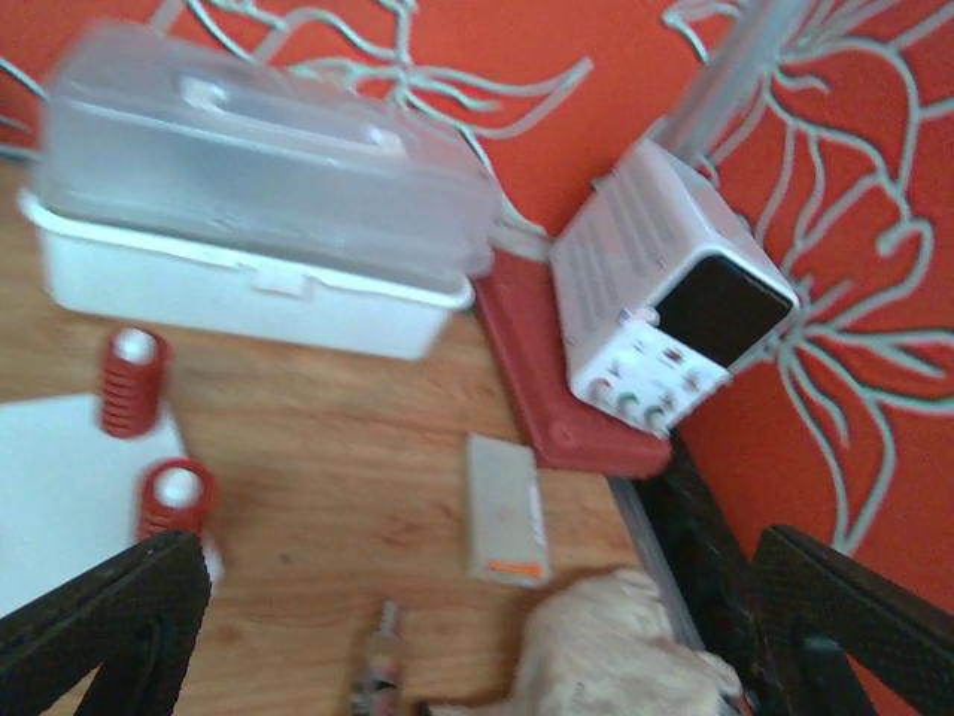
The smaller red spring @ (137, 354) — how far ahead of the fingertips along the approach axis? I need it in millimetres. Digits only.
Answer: 164
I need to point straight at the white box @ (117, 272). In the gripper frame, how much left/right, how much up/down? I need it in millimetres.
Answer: 211 left, 34 down
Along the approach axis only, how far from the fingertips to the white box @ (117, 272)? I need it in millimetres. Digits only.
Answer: 243
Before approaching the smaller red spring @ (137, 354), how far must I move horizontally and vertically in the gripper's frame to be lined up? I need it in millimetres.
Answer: 159 left, 47 down
